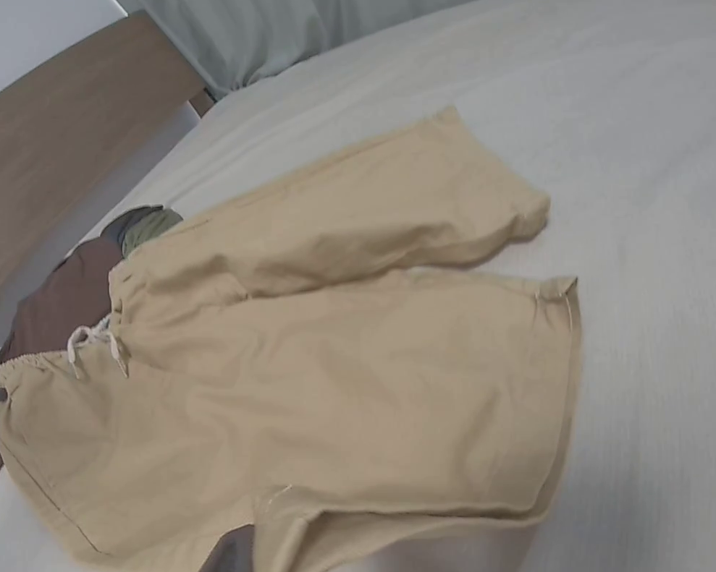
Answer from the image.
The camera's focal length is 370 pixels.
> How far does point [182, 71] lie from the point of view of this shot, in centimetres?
119.9 centimetres
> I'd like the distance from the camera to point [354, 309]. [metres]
0.257 metres
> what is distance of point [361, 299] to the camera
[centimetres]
26.1 centimetres
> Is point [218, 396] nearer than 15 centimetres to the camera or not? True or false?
False
